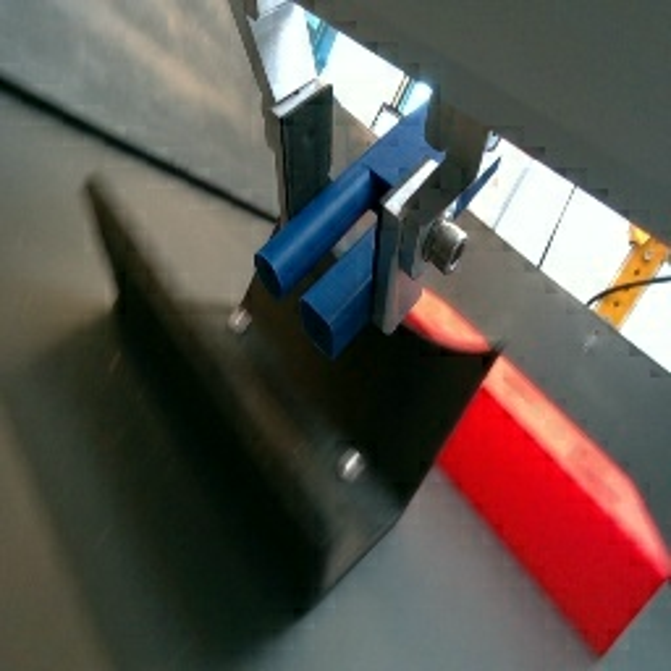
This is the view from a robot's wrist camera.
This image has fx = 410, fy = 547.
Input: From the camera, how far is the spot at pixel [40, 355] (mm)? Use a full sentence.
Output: The spot at pixel [40, 355] has a depth from the camera of 124 millimetres.
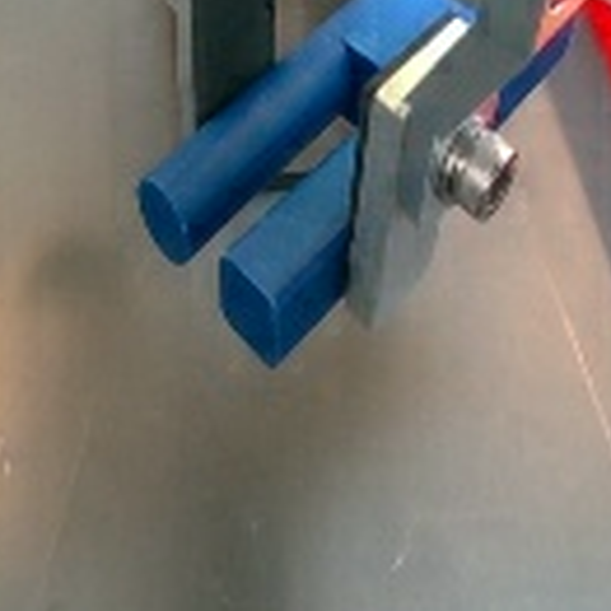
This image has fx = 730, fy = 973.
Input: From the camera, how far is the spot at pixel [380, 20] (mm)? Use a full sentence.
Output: The spot at pixel [380, 20] has a depth from the camera of 169 millimetres.
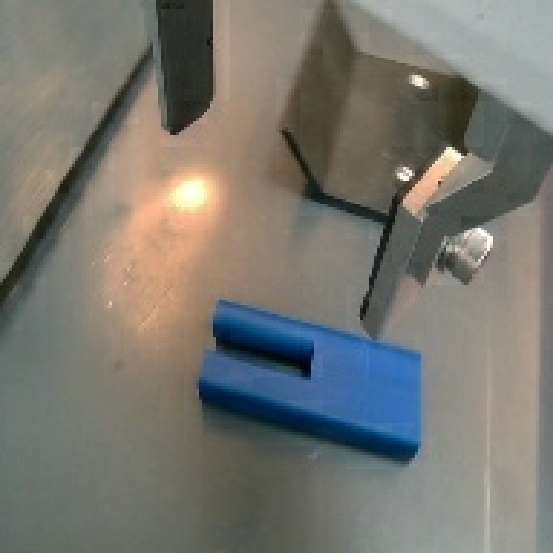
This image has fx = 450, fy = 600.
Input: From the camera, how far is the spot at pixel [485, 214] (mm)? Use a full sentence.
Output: The spot at pixel [485, 214] has a depth from the camera of 94 millimetres.
